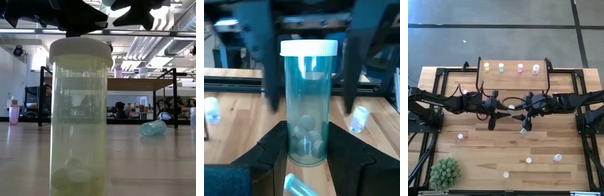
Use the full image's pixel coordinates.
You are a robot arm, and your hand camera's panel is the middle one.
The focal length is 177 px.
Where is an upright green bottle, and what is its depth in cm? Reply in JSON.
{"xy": [307, 103], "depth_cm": 8.4}
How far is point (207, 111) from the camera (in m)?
0.42
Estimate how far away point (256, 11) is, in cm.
12.8
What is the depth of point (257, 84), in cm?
60.0
